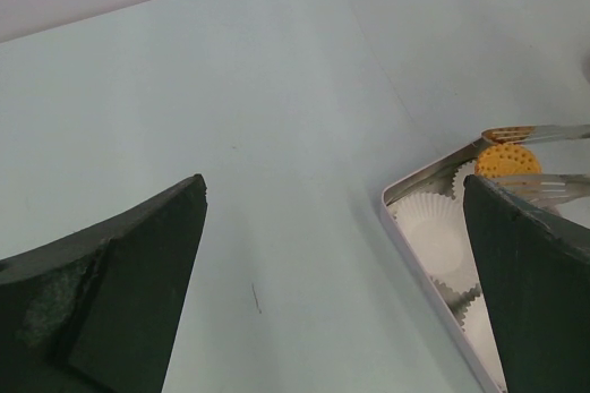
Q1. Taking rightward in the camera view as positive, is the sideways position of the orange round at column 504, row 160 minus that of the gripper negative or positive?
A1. positive

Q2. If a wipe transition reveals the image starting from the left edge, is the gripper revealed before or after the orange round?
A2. before

